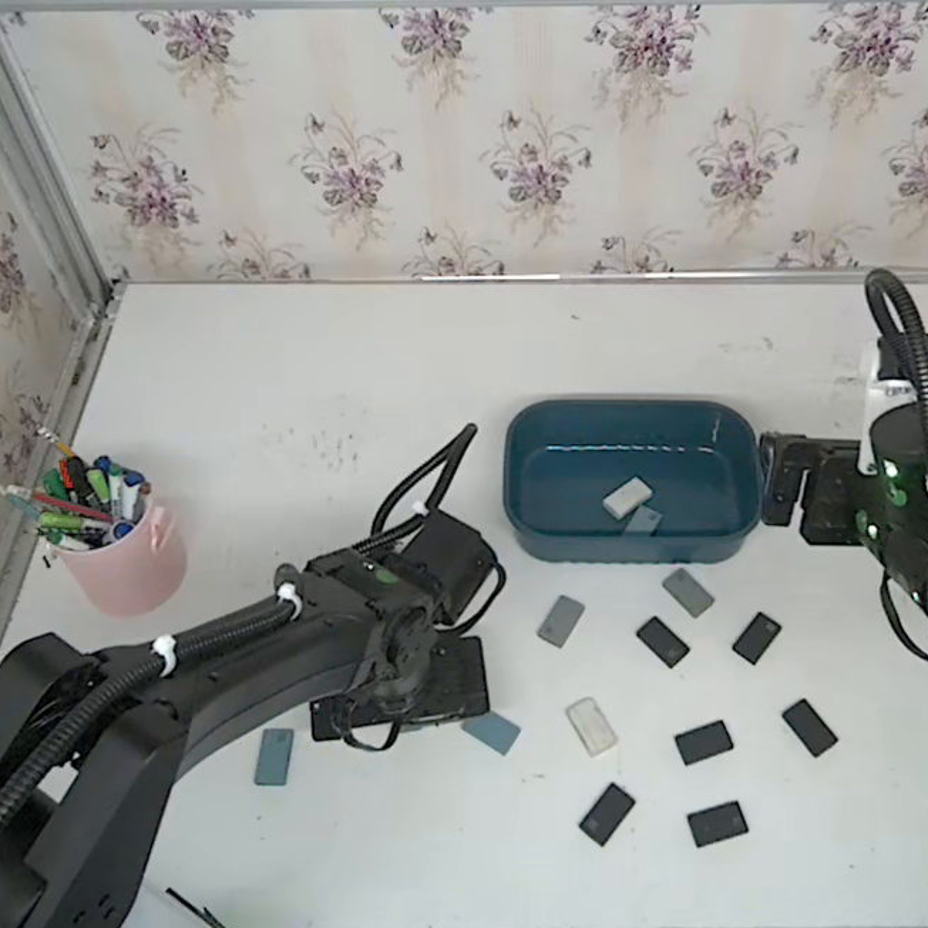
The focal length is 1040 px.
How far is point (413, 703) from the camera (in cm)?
77.4
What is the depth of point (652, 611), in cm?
95.1
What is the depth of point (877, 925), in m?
0.787
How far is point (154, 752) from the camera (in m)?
0.437
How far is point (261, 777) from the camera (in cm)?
85.1
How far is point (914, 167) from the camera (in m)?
1.168
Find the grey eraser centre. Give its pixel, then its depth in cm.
(561, 617), 94.8 cm
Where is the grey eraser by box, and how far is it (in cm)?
(686, 592), 96.4 cm
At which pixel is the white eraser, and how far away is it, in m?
(585, 716), 0.885 m
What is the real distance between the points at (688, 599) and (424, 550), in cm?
33.0
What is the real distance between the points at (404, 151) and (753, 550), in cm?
56.1
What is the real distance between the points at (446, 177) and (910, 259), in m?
0.562
